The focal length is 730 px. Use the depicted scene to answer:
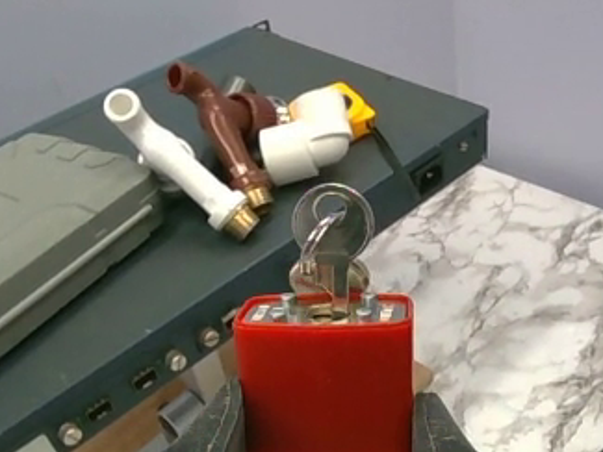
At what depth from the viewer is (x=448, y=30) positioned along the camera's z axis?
3.256 feet

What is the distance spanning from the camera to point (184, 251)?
0.46m

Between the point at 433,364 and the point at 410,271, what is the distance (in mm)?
161

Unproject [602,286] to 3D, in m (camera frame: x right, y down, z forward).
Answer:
(0.345, 0.068, 0.804)

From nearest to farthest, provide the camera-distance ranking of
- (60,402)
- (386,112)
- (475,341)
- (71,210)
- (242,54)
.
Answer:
(60,402) < (71,210) < (386,112) < (242,54) < (475,341)

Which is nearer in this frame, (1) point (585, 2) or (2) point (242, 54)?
(2) point (242, 54)

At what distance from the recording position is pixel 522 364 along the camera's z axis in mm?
732

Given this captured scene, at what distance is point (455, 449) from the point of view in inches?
4.03

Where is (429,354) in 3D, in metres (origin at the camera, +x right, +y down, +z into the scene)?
(0.138, 0.139, 0.769)

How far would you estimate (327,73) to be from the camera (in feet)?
2.02

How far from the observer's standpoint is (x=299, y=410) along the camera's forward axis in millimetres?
135

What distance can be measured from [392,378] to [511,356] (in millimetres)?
656

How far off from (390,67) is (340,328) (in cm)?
84.1

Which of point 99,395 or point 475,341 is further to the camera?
point 475,341

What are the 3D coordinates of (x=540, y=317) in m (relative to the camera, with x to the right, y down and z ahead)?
(0.266, 0.101, 0.783)

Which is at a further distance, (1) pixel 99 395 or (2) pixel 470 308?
(2) pixel 470 308

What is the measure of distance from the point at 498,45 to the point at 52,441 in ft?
2.57

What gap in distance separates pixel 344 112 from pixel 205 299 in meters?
0.15

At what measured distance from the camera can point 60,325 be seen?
416 mm

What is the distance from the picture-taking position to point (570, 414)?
66.8 centimetres

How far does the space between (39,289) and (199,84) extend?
0.551 ft

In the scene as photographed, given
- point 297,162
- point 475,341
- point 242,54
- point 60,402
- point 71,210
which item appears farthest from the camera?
point 475,341

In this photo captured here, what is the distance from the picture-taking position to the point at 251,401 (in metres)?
0.14
